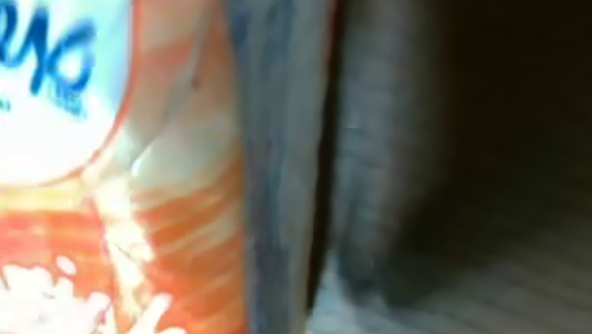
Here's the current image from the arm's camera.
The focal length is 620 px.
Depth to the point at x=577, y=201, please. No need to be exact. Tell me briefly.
It's 8cm away.

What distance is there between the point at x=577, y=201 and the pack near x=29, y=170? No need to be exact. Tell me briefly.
Estimated: 7cm.

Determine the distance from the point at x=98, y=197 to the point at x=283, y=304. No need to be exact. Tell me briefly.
Looks like 3cm.

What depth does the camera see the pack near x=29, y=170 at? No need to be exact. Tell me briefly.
The pack near x=29, y=170 sits about 6cm away.

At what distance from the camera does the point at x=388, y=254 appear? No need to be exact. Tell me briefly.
The depth is 9cm.

